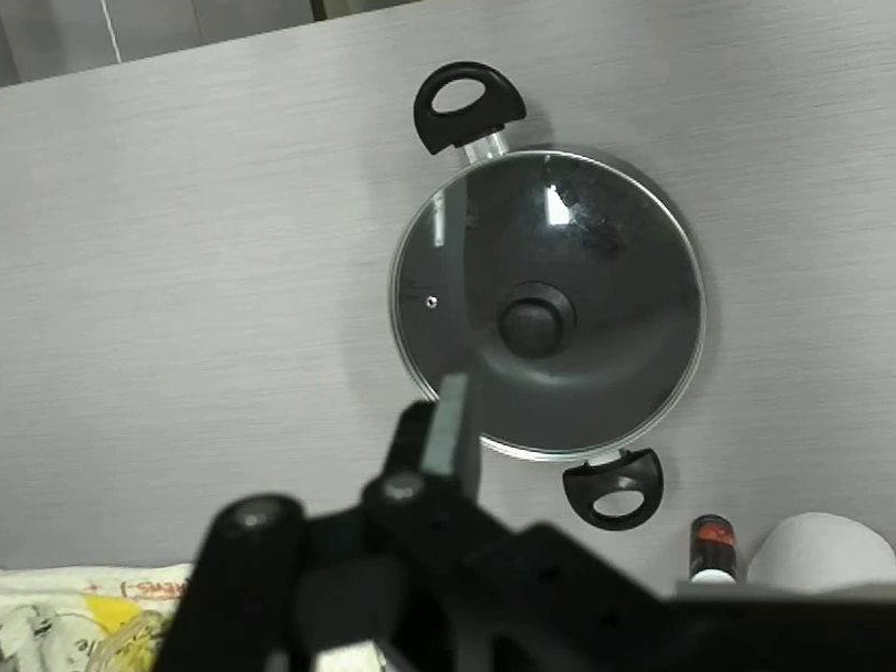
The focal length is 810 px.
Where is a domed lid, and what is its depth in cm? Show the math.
Position in the image: (563, 255)
Edge pixels: (430, 199), (676, 401)
Span in the image = sqrt((676 - 430)^2 + (401 - 199)^2) = 318 px
Actual span: about 24.8 cm
Distance = focal length * actual span / span in the image = 810 * 24.8 / 318 = 63.2 cm
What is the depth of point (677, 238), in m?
0.59
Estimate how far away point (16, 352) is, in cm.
88.6
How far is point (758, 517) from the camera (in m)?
0.76
